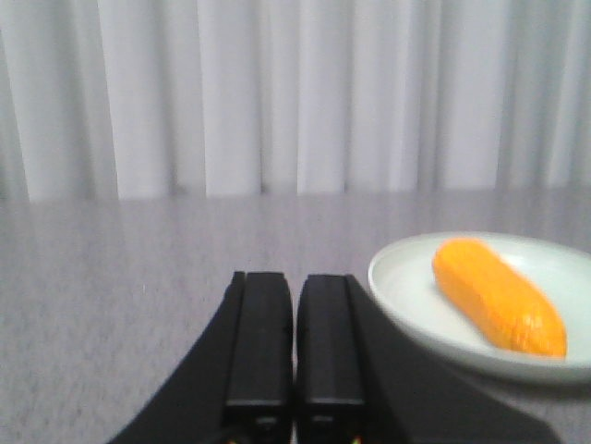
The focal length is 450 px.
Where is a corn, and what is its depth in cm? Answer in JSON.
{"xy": [505, 305], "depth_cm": 30.8}
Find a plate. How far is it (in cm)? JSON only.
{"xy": [407, 295], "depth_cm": 37.6}
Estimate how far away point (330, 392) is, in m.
0.077
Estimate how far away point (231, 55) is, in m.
0.664
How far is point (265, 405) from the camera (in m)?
0.072
